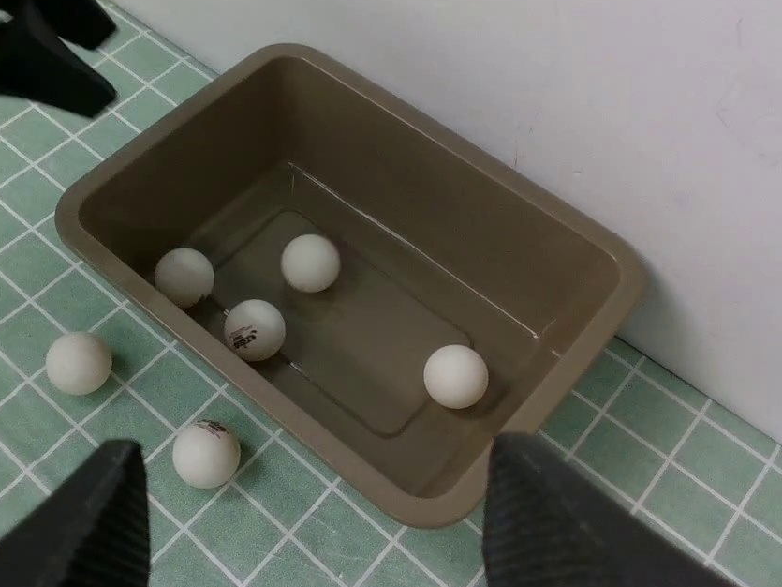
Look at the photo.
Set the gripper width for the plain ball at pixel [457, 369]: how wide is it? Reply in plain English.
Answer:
roughly 3.9 cm
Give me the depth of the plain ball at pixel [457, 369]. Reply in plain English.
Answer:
Depth: 52.5 cm.
